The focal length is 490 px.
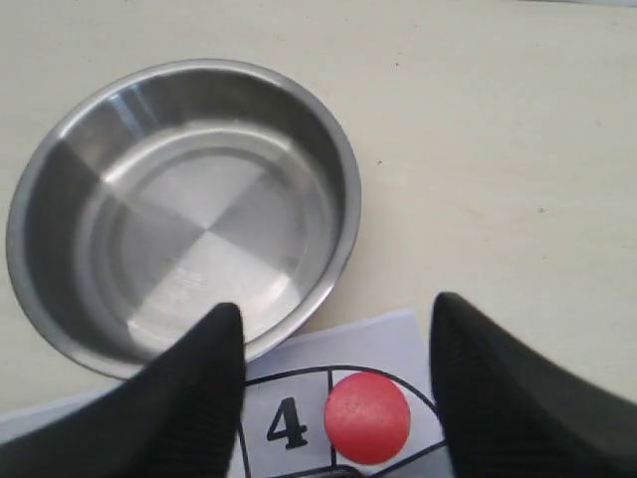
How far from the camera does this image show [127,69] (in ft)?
1.142

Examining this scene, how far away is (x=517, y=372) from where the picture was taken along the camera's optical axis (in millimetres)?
79

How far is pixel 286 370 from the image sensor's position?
255 mm

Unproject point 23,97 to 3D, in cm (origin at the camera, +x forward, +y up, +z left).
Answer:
(34.4, 8.5, 20.4)

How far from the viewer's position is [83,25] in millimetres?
370

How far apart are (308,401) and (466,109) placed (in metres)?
0.201

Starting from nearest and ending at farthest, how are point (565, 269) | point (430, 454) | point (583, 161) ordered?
1. point (430, 454)
2. point (565, 269)
3. point (583, 161)

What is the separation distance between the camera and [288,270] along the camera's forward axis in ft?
0.905

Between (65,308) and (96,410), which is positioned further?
(65,308)

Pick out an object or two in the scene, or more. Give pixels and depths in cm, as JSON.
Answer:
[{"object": "bowl", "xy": [184, 213], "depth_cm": 29.6}]

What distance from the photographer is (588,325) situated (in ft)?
0.831

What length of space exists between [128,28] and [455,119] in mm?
245

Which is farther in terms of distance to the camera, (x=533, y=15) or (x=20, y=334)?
(x=533, y=15)

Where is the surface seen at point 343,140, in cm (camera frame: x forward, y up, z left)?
(25.8, 4.1, -1.4)

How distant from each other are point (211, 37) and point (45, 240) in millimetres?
184

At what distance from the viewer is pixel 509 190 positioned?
0.287m

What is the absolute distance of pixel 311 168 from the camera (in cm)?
29.4

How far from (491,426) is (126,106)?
10.68 inches
